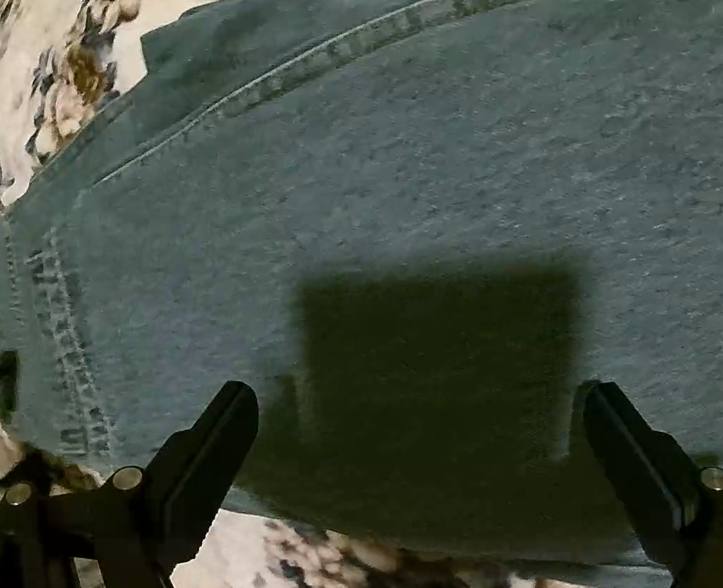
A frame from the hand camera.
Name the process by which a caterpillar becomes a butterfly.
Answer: A caterpillar becomes a butterfly through metamorphosis.
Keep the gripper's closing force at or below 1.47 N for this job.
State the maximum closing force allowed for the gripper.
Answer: 1.47 N
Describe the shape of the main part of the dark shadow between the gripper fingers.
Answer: roughly square
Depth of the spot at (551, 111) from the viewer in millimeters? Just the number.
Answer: 115
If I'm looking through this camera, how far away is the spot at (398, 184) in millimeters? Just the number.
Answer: 141
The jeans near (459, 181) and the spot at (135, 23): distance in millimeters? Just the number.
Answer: 240
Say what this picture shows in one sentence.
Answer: A two-fingered black gripper hovers over a blue-grey denim garment lying on a floral-patterned fabric.
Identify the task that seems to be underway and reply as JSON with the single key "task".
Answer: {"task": "handling a garment with a gripper"}
